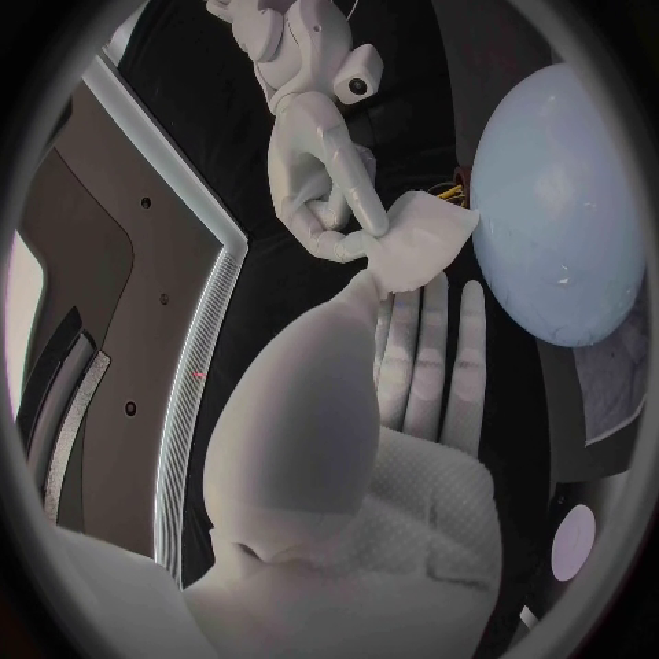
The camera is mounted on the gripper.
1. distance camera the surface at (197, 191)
1.004 meters
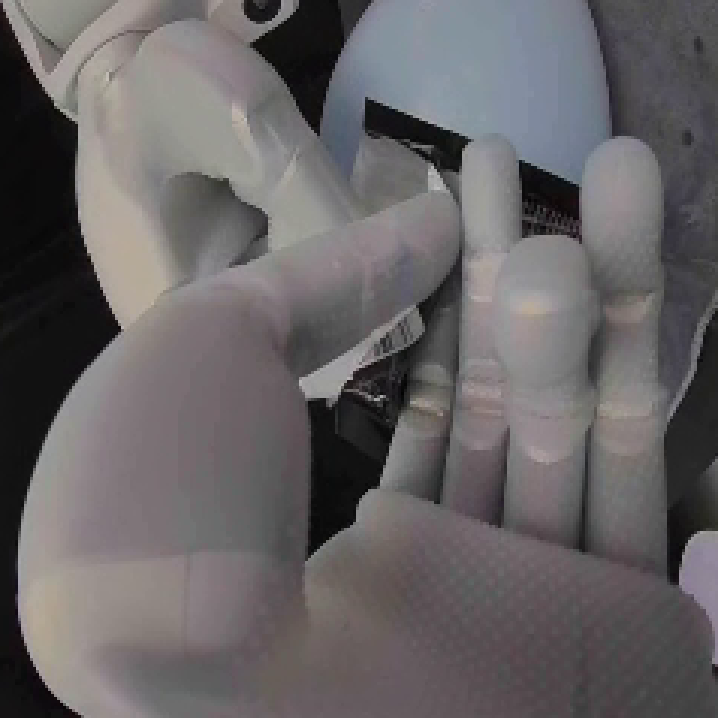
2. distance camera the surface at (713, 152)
0.149 meters
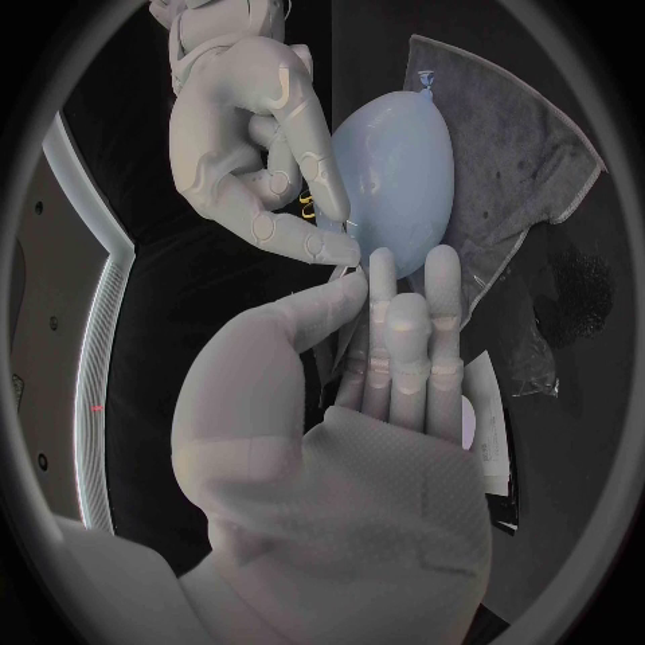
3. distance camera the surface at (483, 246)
0.162 meters
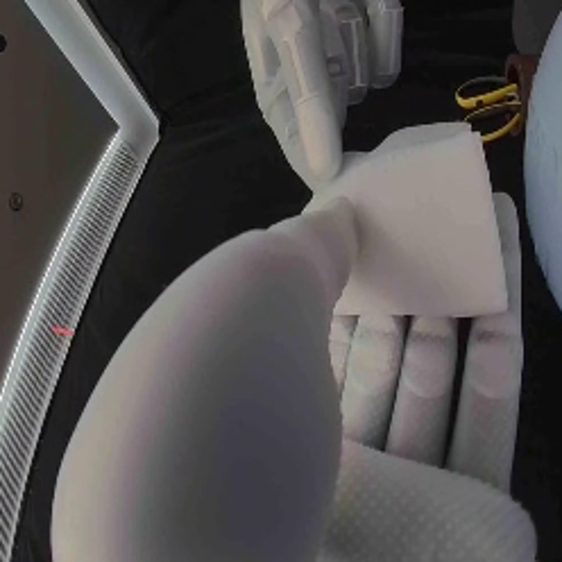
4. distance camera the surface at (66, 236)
1.098 meters
